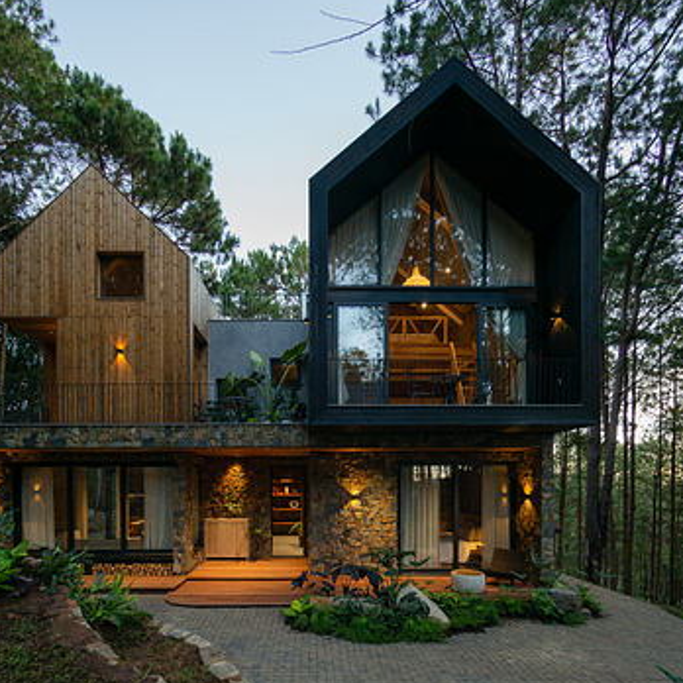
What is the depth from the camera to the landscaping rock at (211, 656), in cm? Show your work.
Edge pixels: (199, 655), (223, 655)
Real size across the line of sight ≈ 22.7 cm
Apparent size = 223 - 199 = 24 px
Focal length ≈ 440 px
Depth = focal length · real size / apparent size = 440 · 22.7 / 24 = 416.2 cm
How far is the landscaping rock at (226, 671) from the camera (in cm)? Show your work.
Edge pixels: (213, 662), (235, 678)
Real size across the line of sight ≈ 24.4 cm
Apparent size = √((235 - 213)² + (678 - 662)²) = 27 px
Depth = focal length · real size / apparent size = 440 · 24.4 / 27 = 397.6 cm
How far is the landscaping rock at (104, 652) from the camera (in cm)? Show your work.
Edge pixels: (87, 643), (118, 663)
Real size across the line of sight ≈ 28.7 cm
Apparent size = √((118 - 87)² + (663 - 643)²) = 37 px
Depth = focal length · real size / apparent size = 440 · 28.7 / 37 = 341.3 cm
